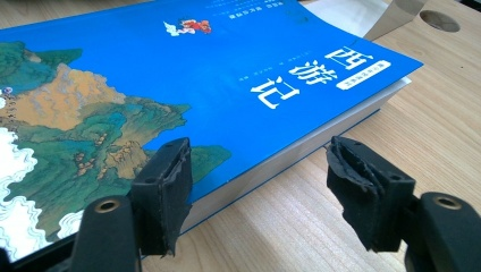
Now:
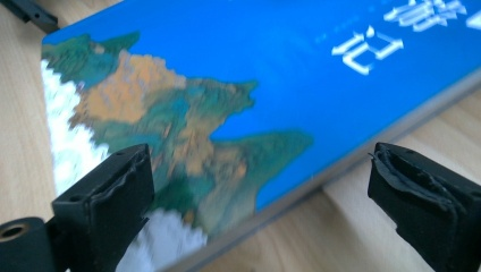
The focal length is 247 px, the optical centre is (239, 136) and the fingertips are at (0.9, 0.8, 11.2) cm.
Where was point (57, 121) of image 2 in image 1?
out of view
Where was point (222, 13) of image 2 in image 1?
[165, 44]
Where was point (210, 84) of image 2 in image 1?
[148, 103]
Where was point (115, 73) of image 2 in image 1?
[50, 83]
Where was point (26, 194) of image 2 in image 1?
out of view
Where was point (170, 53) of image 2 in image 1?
[112, 72]
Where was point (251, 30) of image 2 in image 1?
[188, 62]
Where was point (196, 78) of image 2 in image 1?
[135, 97]
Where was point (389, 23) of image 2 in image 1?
[292, 75]
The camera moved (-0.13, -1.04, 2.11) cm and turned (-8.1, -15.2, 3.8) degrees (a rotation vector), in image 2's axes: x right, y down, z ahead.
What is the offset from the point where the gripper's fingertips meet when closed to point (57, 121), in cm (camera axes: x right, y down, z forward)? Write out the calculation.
Match in image 1: out of view, so can't triangulate
Estimated depth ≈ 11.9 cm
Right of the camera = (x - centre x) × depth / focal length = (57 - 239) × 11.9 / 247 = -8.8 cm
Down from the camera = (y - centre y) × depth / focal length = (121 - 136) × 11.9 / 247 = -0.7 cm
Offset = (right, down, depth) - fingertips = (-8.8, -0.7, 11.9) - (0.9, 0.8, 11.2) = (-9.7, -1.5, 0.7) cm
Would closing now pinch that exact spot? no
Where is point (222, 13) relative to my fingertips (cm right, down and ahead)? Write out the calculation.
Match in image 1: (165, 44)
Lens distortion: small
Without the rotation = (165, 44) rotated by (8.1, 15.2, -3.8) degrees = (223, 10)
Parallax in y = 10 - 13 = -3 px, too small to triangulate
Estimated depth ≈ 14.4 cm
Right of the camera = (x - centre x) × depth / focal length = (222 - 239) × 14.4 / 247 = -1.0 cm
Down from the camera = (y - centre y) × depth / focal length = (13 - 136) × 14.4 / 247 = -7.2 cm
Offset = (right, down, depth) - fingertips = (-1.0, -7.2, 14.4) - (0.9, 0.8, 11.2) = (-1.9, -8.0, 3.2) cm
Would closing now pinch that exact spot? no
